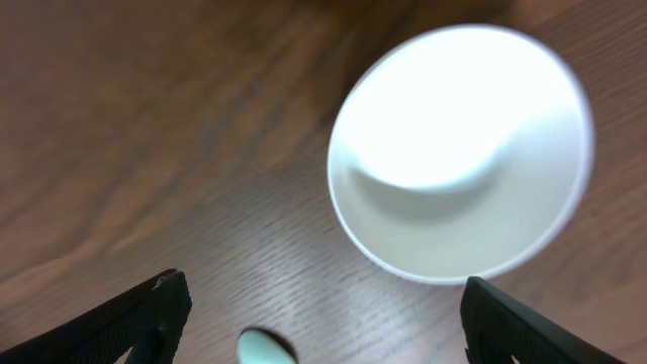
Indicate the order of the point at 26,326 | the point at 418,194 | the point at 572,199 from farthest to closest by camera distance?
the point at 26,326
the point at 418,194
the point at 572,199

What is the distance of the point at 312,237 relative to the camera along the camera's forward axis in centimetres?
20.8

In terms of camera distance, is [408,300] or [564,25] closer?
[564,25]

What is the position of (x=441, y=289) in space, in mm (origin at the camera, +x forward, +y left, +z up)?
(217, -80, -72)

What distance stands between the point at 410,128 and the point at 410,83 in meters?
0.025

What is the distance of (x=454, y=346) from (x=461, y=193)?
0.373 ft

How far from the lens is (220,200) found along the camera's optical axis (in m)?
0.202

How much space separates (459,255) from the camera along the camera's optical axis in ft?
0.584

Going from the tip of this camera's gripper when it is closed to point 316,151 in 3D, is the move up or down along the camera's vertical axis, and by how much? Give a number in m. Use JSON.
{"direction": "up", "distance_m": 0.052}

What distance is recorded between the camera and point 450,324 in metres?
0.224

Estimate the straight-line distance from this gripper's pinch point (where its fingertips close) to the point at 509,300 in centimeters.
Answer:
4.9

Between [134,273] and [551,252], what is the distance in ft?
0.893

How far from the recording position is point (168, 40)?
0.588 ft

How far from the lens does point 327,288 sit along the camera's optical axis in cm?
21.7

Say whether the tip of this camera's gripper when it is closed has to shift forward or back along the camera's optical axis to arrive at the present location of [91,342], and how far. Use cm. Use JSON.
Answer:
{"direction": "back", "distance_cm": 3.6}

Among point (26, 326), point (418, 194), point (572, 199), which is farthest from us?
point (26, 326)

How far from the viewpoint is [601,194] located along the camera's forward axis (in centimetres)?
20.0

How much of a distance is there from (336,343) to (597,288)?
179mm

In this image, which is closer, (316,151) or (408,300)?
(316,151)

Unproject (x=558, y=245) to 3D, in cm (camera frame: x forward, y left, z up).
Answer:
(20.9, -15.3, -4.2)

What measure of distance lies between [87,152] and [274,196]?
0.115m

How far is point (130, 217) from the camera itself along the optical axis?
0.673ft

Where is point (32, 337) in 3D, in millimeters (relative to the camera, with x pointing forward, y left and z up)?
(229, 202, -110)

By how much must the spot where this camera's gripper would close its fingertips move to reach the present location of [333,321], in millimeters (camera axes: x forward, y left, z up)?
(128, -9, -61)

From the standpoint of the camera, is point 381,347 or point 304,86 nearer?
point 304,86

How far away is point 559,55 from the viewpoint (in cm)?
18.0

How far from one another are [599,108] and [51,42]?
0.312 m
